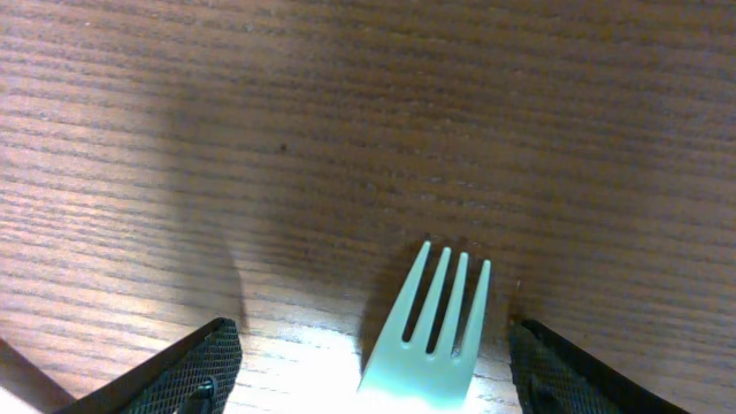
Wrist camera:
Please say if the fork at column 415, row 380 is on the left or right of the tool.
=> right
